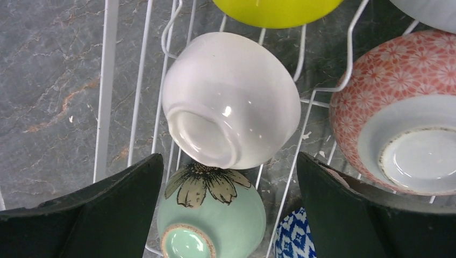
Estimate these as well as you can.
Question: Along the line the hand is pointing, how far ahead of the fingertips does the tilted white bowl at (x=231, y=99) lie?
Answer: 0.020 m

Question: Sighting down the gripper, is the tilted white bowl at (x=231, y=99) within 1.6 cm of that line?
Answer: nope

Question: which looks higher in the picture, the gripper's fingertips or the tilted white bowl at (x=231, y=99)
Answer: the tilted white bowl at (x=231, y=99)

